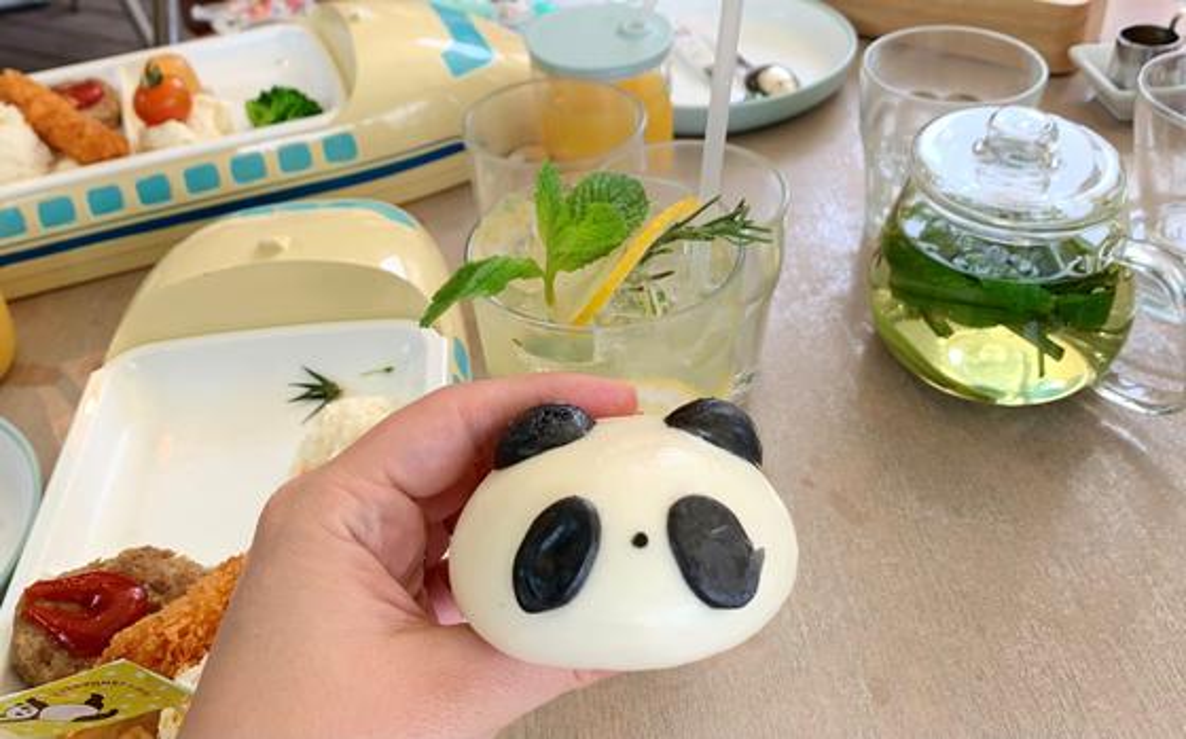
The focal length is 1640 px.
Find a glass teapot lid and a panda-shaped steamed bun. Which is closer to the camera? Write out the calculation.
Glass teapot lid: pixel (1019, 170), depth ≈ 50.4 cm
Panda-shaped steamed bun: pixel (623, 541), depth ≈ 37.1 cm
Depths: 37.1 < 50.4
Answer: panda-shaped steamed bun
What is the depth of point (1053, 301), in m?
0.508
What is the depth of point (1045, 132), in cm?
50.3
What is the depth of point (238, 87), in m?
0.705
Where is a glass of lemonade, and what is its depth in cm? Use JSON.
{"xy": [653, 303], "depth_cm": 50.0}
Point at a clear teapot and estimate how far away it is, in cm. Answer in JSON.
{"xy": [1026, 269], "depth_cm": 50.9}
